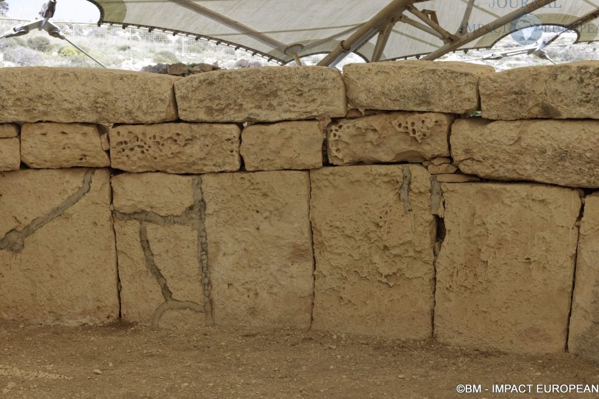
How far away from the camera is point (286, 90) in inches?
138

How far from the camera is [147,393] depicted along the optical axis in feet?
9.89

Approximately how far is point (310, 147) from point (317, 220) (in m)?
0.43

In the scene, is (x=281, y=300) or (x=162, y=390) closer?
(x=162, y=390)

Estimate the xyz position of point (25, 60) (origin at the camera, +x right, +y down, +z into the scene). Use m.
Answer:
(-11.46, -5.82, 26.07)

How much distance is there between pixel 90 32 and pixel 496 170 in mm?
32424

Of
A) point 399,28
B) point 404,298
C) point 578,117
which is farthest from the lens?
point 399,28

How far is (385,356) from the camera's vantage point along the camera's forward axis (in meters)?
3.43

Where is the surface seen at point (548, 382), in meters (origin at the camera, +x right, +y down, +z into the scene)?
(1.22, 0.90, 3.04)

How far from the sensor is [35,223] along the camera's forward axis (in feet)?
12.7

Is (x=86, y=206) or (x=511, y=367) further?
(x=86, y=206)

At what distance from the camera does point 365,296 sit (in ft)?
12.0

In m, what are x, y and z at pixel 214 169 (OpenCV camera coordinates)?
(-0.51, -0.18, 3.70)

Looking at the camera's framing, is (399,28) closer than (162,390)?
No

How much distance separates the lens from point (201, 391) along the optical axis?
3027mm

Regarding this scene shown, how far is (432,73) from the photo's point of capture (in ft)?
10.8

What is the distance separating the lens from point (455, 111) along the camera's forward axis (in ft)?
10.9

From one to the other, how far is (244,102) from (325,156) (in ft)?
1.86

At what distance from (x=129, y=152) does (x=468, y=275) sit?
2100mm

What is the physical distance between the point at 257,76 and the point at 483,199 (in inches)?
56.0

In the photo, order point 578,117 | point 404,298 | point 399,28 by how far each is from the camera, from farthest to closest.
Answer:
point 399,28 > point 404,298 > point 578,117

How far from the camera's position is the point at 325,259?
3686 millimetres

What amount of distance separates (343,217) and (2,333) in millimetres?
2212
